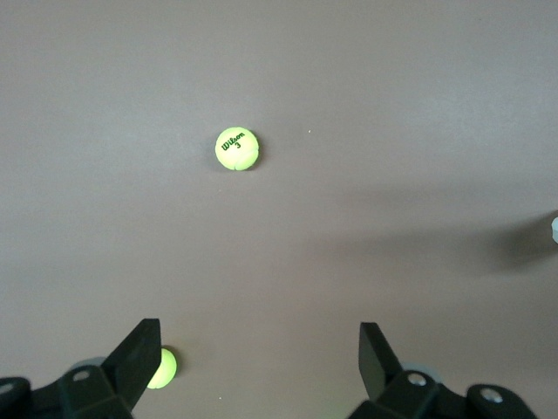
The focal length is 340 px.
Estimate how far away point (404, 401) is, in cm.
9.5
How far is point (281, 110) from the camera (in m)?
0.565
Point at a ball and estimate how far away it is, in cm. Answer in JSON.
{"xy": [237, 147], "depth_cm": 51.5}
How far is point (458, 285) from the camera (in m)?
0.605
